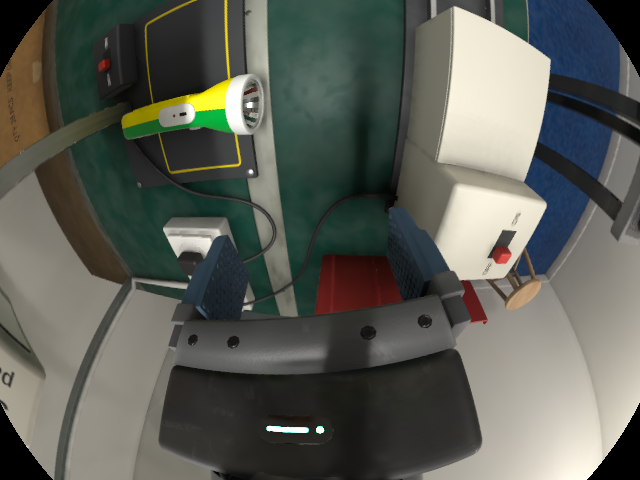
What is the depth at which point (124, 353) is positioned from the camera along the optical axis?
67.3 centimetres

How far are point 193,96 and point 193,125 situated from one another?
0.028 m

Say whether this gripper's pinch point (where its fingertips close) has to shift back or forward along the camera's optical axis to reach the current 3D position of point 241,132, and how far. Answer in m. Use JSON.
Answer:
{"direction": "forward", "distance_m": 0.033}

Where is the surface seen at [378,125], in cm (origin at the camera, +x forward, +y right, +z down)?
(19.9, 6.1, -12.0)

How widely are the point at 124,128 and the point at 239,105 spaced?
164mm

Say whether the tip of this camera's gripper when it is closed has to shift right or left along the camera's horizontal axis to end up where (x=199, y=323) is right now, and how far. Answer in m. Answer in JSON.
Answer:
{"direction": "left", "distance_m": 0.040}

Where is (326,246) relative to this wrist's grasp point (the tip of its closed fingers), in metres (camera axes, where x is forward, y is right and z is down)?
(0.182, 0.015, 0.006)

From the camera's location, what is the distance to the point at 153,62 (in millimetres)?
137

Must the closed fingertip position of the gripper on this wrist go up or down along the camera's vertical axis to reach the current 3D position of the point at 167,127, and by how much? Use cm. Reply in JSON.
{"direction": "up", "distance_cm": 11.5}

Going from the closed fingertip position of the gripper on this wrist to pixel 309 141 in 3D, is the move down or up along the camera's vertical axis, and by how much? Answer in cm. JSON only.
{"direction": "up", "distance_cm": 11.0}

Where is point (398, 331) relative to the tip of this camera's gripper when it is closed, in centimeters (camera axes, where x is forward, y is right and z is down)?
(-7.5, 2.8, 2.3)

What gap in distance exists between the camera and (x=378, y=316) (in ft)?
0.203

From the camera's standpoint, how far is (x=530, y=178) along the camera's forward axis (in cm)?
85.0

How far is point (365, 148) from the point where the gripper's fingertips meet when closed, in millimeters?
145

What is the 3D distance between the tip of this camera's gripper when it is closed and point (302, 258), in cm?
20.4

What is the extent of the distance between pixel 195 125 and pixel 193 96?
0.028 meters

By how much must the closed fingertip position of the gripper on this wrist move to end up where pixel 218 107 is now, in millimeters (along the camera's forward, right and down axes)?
(9, -77, -111)

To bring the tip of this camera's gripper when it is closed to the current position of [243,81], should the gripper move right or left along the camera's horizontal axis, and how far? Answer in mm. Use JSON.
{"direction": "left", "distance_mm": 55}

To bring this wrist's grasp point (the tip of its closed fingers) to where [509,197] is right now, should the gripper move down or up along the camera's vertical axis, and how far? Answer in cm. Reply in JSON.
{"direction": "up", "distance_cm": 3.2}

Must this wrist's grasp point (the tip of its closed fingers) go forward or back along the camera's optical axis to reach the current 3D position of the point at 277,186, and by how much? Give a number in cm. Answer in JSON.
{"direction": "forward", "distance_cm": 12.4}
